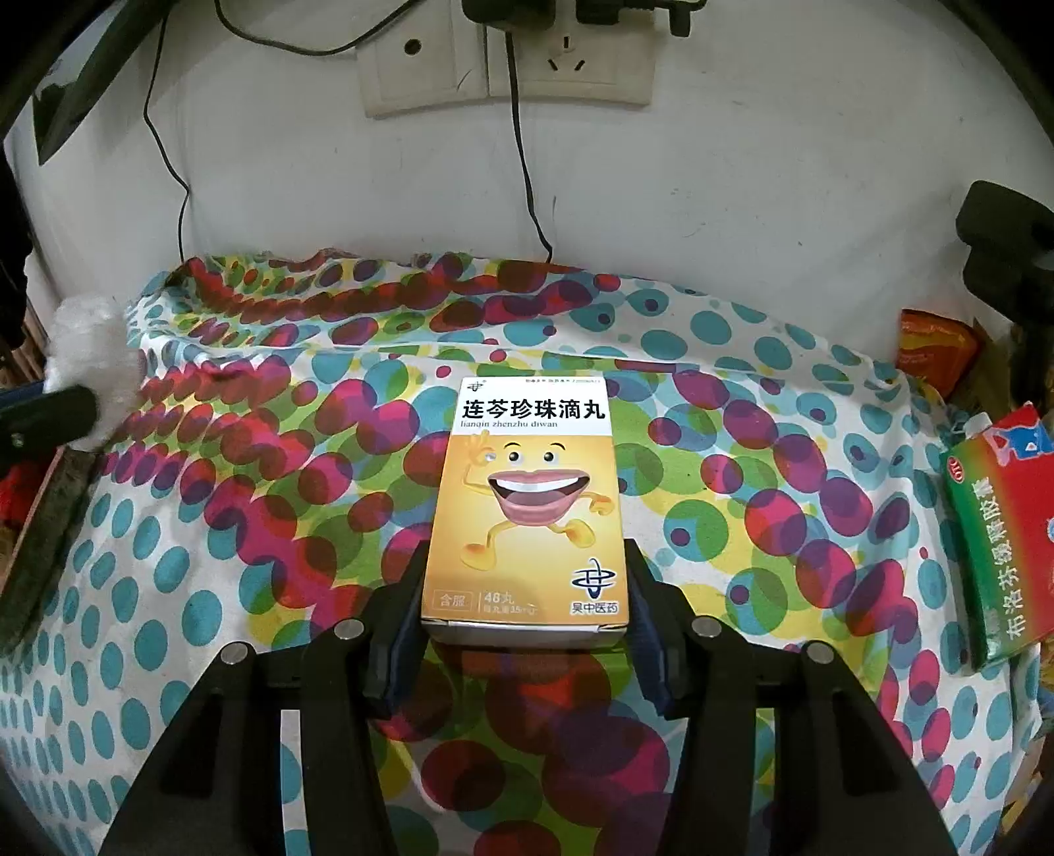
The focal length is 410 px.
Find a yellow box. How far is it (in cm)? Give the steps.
Position in the image: (527, 508)
Edges: (436, 512), (619, 512)
Size in pixels = 619 - 436 = 183 px
Real size ≈ 4.9 cm
Depth = focal length · real size / size in pixels = 410 · 4.9 / 183 = 11.0 cm
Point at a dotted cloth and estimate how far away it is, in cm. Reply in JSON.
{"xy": [758, 461], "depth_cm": 14.7}
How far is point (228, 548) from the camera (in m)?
0.13
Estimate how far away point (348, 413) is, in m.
0.17
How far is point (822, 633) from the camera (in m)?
0.10
